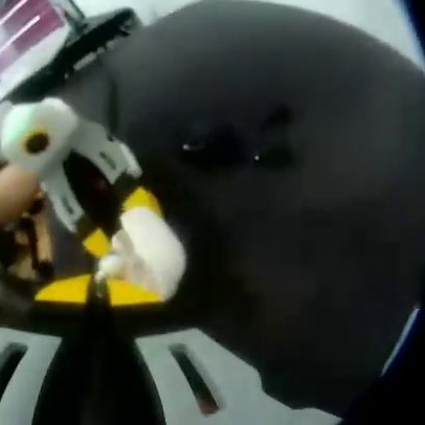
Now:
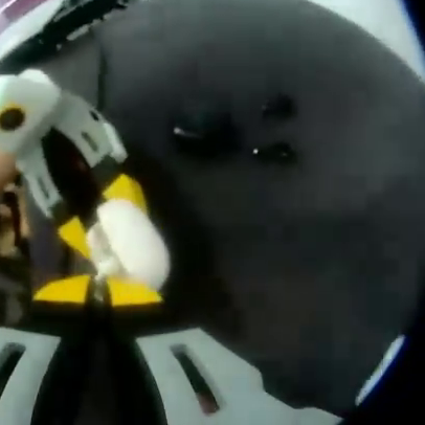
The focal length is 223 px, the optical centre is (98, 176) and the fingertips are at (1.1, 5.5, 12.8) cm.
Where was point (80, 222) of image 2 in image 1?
[103, 233]
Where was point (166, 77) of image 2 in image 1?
[172, 98]
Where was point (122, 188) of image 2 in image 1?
[140, 200]
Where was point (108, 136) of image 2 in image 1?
[124, 155]
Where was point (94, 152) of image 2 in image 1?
[113, 170]
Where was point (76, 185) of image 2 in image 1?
[97, 201]
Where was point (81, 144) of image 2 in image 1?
[100, 164]
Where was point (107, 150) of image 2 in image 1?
[124, 167]
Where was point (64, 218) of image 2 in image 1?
[88, 231]
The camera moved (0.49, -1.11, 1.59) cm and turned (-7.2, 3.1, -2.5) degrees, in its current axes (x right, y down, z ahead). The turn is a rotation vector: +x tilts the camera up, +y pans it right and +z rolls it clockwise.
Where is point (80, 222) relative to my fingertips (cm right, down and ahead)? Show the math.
Same point in image 1: (103, 233)
Lens distortion: small
With the camera's turn undone = (103, 233) rotated by (7.2, -3.1, 2.5) degrees = (89, 204)
Parallax in y = 204 - 222 = -18 px
Pixels from centre = 204 - 176 = 28 px
Depth = (focal length * move down - pixels from centre * move ahead) / parallax = (223 * (-1.11) - 28 * 1.59) / (-18) = (-247.53 - 44.52) / (-18) = -292.05 / (-18) = 16.2 cm
Right of the camera = (x - centre x) * depth / focal length = (80 - 98) * 16.2 / 223 = -1.3 cm
Down from the camera = (y - centre y) * depth / focal length = (222 - 176) * 16.2 / 223 = 3.3 cm
Offset = (right, down, depth) - fingertips = (-1.3, 3.3, 16.2) - (1.1, 5.5, 12.8) = (-2.4, -2.2, 3.4) cm
Between the fingers? no
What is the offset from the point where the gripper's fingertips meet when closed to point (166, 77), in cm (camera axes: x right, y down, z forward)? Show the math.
Same point in image 1: (172, 98)
Lens distortion: too large to triangulate
Estimated depth ~ 25.4 cm
Right of the camera ~ 8.7 cm
Down from the camera ~ -12.5 cm
Offset = (right, down, depth) - fingertips = (8.7, -12.5, 25.4) - (1.1, 5.5, 12.8) = (7.6, -18.0, 12.6) cm
Between the fingers? no
